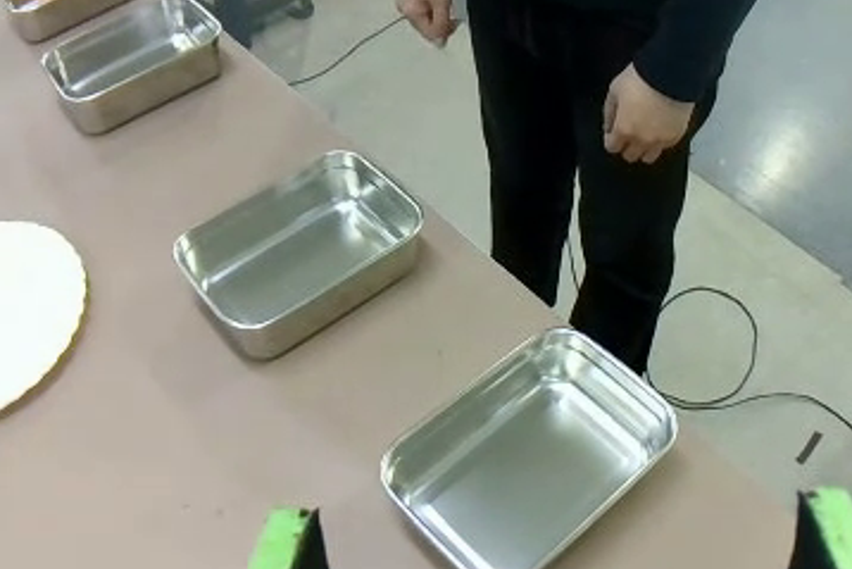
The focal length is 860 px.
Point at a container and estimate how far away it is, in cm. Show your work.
Pixel: (553, 434)
Edge pixels: (430, 543), (622, 365)
Span in the image = √((622 - 430)² + (543 - 365)²) = 262 px
Actual span ≈ 18.5 cm
Depth = focal length × actual span / span in the image = 860 × 18.5 / 262 = 60.7 cm
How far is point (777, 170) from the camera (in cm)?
214.2
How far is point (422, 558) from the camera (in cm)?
55.9
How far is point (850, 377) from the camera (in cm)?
171.5
